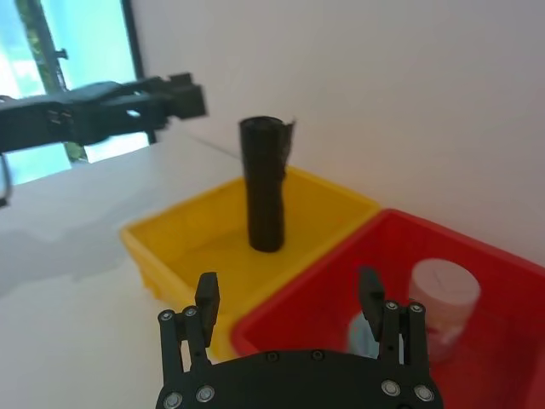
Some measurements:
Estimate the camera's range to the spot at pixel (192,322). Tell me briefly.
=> Seen from the camera, the spot at pixel (192,322) lies at a depth of 14.3 centimetres.
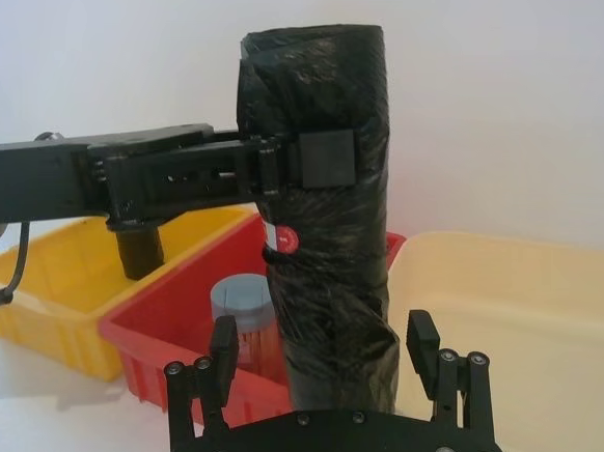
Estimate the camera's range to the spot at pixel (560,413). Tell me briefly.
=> Seen from the camera, the spot at pixel (560,413) lies at a depth of 28.9 centimetres.
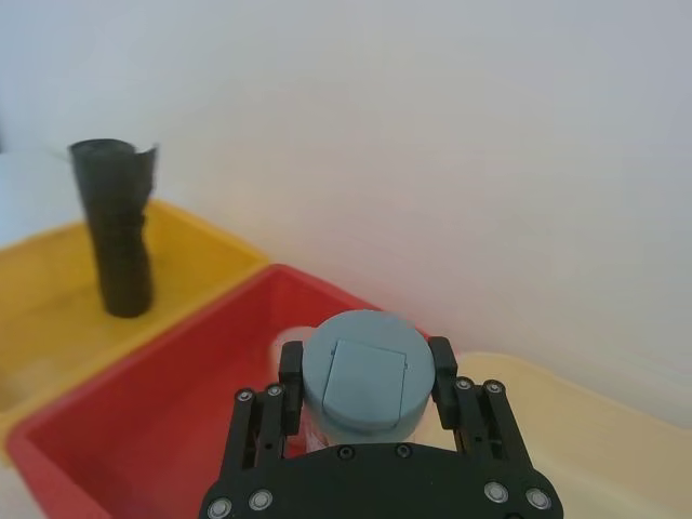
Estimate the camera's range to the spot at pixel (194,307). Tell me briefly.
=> Seen from the camera, the spot at pixel (194,307) lies at a depth of 31.9 centimetres.
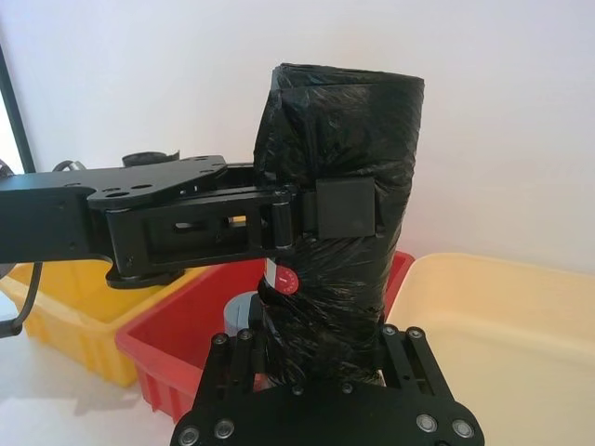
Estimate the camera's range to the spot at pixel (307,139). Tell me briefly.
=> Seen from the camera, the spot at pixel (307,139) lies at a depth of 10.5 centimetres.
